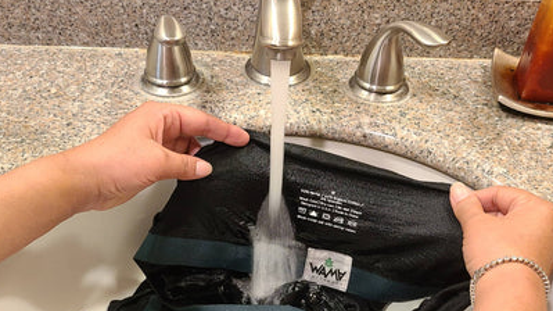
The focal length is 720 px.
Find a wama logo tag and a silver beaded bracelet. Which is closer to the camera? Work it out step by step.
Wama logo tag: at (327, 268), depth ≈ 73.9 cm
Silver beaded bracelet: at (503, 261), depth ≈ 57.8 cm
Comparison: 57.8 < 73.9
Answer: silver beaded bracelet
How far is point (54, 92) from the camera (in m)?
0.776
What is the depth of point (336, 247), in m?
0.726
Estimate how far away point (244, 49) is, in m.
0.838
